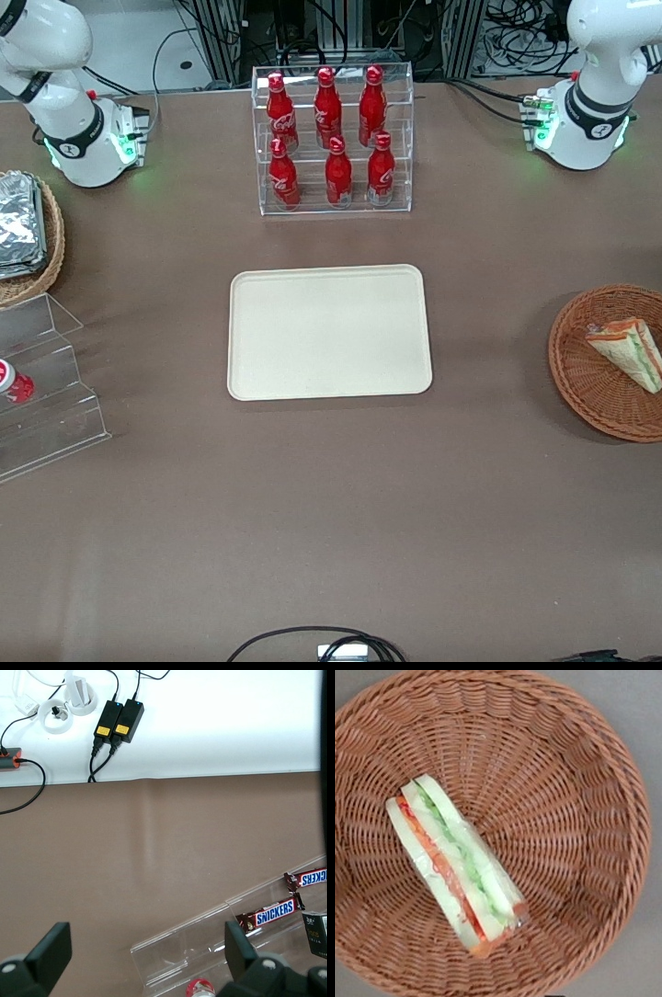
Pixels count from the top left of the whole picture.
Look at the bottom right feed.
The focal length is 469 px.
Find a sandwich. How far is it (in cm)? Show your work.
Pixel: (457, 864)
Edge pixels: (425, 883), (485, 843)
Size in pixels = √((485 − 425)² + (883 − 843)²) = 72 px
Real size ≈ 5.3 cm
Distance from the camera = focal length × real size ÷ size in pixels = 469 × 5.3 ÷ 72 = 34.5 cm
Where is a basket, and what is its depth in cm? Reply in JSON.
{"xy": [572, 774], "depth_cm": 39.6}
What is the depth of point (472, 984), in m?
0.427
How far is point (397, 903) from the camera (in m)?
0.438
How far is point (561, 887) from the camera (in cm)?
42.5
